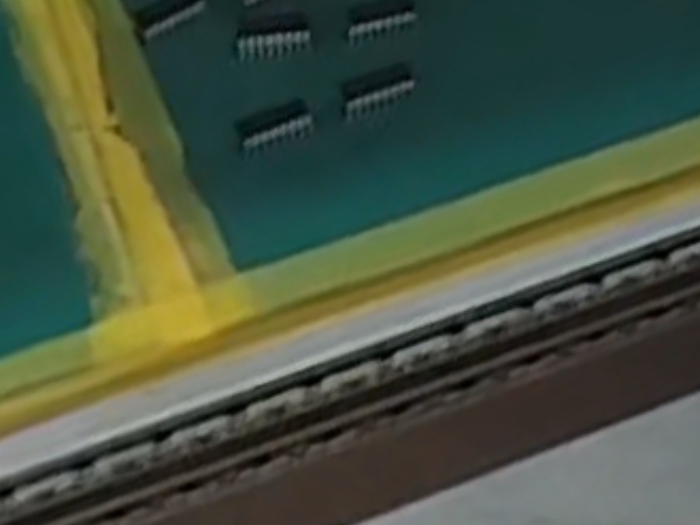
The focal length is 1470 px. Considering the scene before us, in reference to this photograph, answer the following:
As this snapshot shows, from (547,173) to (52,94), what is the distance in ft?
0.432

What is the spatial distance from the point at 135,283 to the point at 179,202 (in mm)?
26

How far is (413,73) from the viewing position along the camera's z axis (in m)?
0.383

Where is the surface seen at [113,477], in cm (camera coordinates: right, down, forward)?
(-5.6, 5.1, 34.9)

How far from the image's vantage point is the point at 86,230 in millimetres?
367

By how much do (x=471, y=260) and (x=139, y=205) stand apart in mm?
83

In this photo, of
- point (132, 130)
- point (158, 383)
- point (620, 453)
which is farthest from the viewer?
point (620, 453)

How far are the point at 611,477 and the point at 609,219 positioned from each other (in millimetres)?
116

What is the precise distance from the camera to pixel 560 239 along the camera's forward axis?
35.9 cm

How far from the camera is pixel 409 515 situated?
1.444 feet

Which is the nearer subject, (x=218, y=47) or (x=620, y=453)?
(x=218, y=47)

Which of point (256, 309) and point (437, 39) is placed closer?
point (256, 309)

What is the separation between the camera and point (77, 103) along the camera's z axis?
1.274ft

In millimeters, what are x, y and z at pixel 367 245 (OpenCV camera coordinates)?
(4, -4, 355)

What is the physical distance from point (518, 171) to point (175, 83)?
0.094 m

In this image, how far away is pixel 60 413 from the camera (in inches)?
13.45

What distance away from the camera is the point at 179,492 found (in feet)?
1.225

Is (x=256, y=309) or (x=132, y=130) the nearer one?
(x=256, y=309)

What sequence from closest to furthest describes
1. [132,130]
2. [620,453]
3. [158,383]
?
1. [158,383]
2. [132,130]
3. [620,453]

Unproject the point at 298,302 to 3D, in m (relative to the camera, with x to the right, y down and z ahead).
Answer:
(-0.012, 0.010, 0.348)

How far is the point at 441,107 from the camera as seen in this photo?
0.379 m

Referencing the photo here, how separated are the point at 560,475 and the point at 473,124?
127 millimetres

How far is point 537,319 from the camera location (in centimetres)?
36.9
